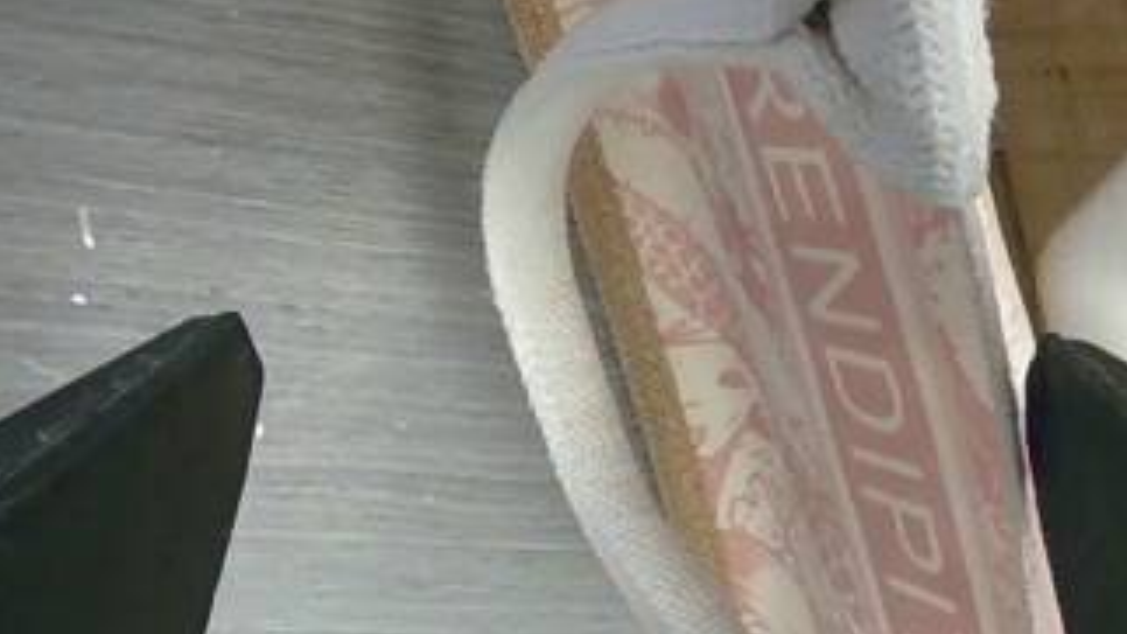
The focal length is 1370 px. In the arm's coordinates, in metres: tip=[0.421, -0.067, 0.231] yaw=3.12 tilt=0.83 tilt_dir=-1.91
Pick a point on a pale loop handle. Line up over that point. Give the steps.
Pale loop handle: at (894, 78)
Spot straight below the gripper: (370, 175)
Gap right in the picture ≈ 0.015 m
Gap up in the picture ≈ 0.031 m
Picture right, in the arm's axes = (cos(yaw), sin(yaw)) = (cos(3.12), sin(3.12)) = (-1.000, 0.022)
Picture up, in the arm's axes = (-sin(yaw), cos(yaw)) = (-0.022, -1.000)
Move = gap right × picture right + gap up × picture up = 0.015 × (-1.000, 0.022) + 0.031 × (-0.022, -1.000) = (-0.016, -0.031) m
Target = tip + move = (0.421, -0.067) + (-0.016, -0.031) = (0.405, -0.098) m
Distance to move = √((-0.016)² + (-0.031)²) = 0.035 m
Already lined up (within 0.02 m)? 0.035 ≥ 0.02, so no
